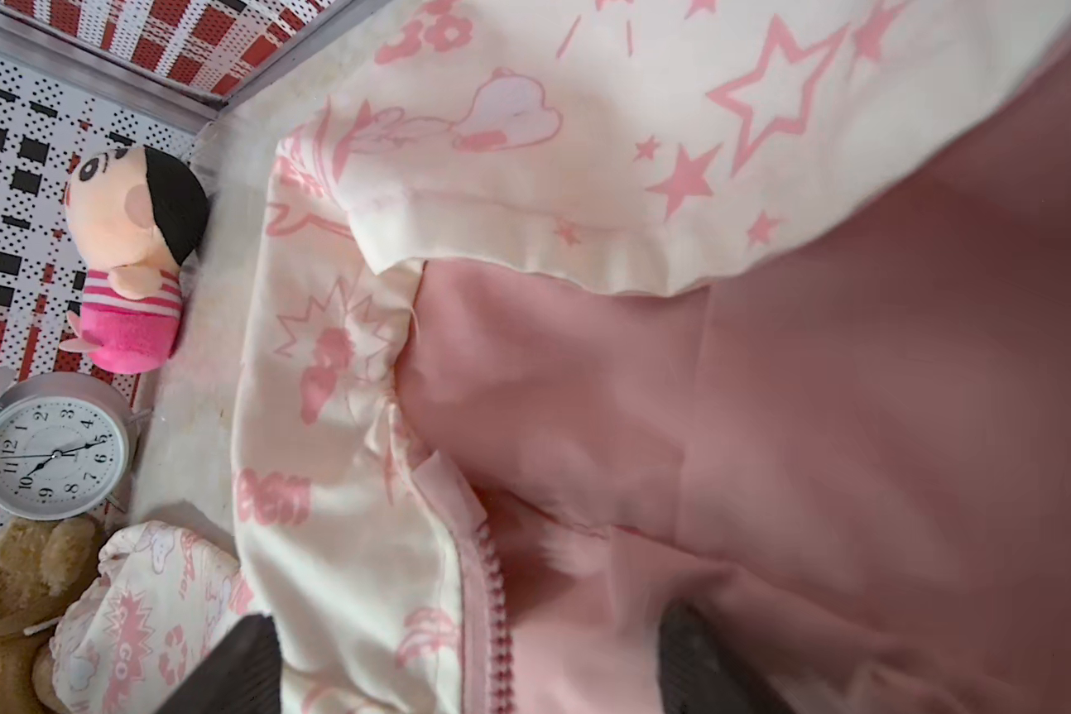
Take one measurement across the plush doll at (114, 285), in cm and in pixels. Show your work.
Physical size ~ 16.6 cm
Opposite edges: (94, 362), (151, 148)
Apparent size = sqrt((151 - 94)**2 + (362 - 148)**2) = 221 px
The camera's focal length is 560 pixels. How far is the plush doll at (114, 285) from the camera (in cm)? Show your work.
Distance = focal length * physical size / apparent size = 560 * 16.6 / 221 = 42.1 cm
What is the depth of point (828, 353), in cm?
9.2
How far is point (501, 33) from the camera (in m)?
0.15
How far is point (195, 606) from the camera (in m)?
0.30
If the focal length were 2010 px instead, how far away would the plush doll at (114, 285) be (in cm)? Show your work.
Distance = focal length * physical size / apparent size = 2010 * 16.6 / 221 = 151.0 cm
